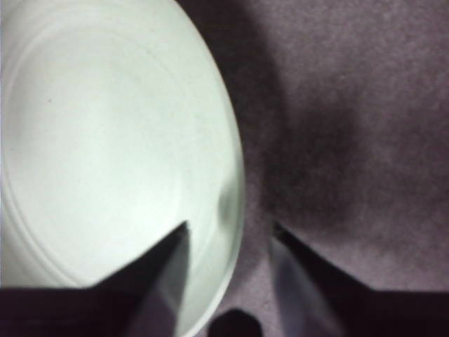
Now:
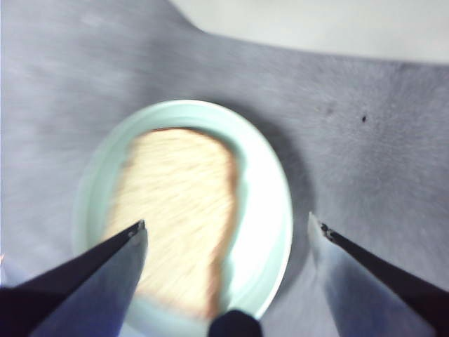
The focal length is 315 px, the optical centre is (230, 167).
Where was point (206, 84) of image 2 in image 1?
out of view
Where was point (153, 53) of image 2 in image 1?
out of view
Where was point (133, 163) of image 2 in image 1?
out of view
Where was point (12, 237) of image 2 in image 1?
out of view
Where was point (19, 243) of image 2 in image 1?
out of view
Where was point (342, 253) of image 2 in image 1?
on the gripper
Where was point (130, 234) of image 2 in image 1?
on the gripper
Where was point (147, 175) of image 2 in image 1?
out of view
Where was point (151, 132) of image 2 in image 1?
out of view
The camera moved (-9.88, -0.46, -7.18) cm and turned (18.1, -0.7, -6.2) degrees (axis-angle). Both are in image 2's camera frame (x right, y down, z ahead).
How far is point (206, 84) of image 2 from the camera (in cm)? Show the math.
Match in image 1: out of view, so can't triangulate
Estimated depth ~ 29.2 cm
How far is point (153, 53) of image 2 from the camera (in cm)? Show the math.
Match in image 1: out of view, so can't triangulate
Estimated depth ~ 32.5 cm
